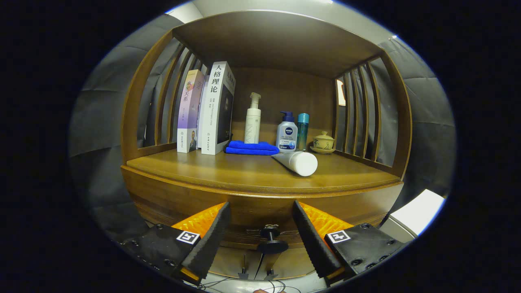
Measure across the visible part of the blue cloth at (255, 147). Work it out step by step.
Real size ≈ 12.8 cm
Endpoints: (227, 146), (278, 149)
Size in pixels = √((278 − 227)² + (149 − 146)²) = 51 px
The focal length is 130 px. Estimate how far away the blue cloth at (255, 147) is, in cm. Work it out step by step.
Distance from the camera = focal length × real size ÷ size in pixels = 130 × 12.8 ÷ 51 = 32.6 cm
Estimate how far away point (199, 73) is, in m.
0.25
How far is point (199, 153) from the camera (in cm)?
28.6
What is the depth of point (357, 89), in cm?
30.9
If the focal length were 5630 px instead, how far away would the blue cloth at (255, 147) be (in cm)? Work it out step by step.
Distance from the camera = focal length × real size ÷ size in pixels = 5630 × 12.8 ÷ 51 = 1413.0 cm
